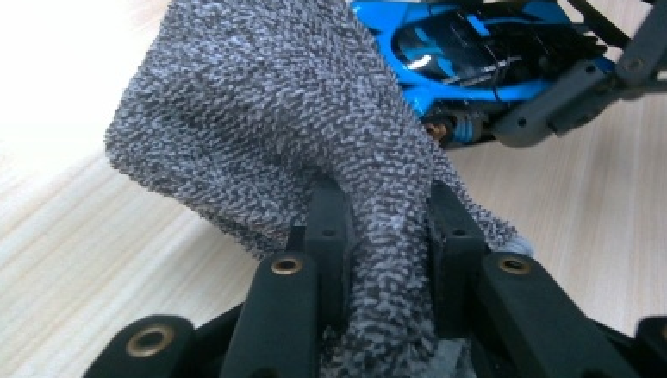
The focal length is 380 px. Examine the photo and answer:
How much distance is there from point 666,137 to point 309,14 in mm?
292

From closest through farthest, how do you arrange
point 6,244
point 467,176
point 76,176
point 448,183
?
point 448,183 → point 6,244 → point 76,176 → point 467,176

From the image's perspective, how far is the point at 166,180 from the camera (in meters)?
0.10

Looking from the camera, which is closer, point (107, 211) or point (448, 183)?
point (448, 183)

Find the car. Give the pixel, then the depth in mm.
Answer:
(461, 54), 140 mm

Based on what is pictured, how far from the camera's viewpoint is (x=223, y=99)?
0.309 feet

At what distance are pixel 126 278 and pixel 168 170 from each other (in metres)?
0.09

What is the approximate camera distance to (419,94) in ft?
0.41

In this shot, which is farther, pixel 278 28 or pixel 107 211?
pixel 107 211

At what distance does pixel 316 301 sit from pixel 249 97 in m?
0.05

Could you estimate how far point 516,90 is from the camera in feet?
0.45

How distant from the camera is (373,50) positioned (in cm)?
10.0

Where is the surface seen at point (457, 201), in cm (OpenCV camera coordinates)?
(2.9, 0.3, 8.6)

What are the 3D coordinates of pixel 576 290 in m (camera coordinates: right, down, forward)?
(0.123, 0.051, 0.185)

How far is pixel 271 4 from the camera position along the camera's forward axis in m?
0.10

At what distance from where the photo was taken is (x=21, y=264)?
0.519ft

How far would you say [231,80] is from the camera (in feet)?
0.30

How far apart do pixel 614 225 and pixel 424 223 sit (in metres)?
0.19
